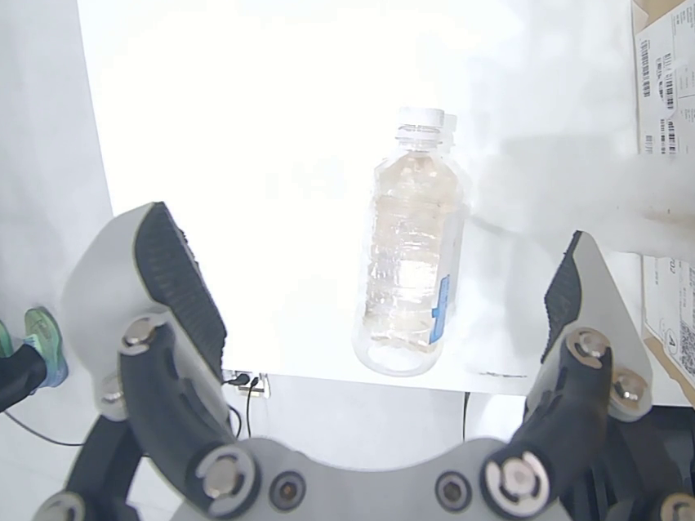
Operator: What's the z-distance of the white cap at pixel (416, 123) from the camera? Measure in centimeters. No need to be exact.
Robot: 24 centimeters
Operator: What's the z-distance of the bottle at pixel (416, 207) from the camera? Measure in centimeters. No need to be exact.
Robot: 26 centimeters
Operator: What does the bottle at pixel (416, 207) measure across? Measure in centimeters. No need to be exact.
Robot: 7 centimeters
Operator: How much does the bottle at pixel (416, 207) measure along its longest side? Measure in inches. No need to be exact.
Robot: 7 inches
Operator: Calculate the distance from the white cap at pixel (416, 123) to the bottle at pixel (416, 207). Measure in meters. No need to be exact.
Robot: 0.06 meters
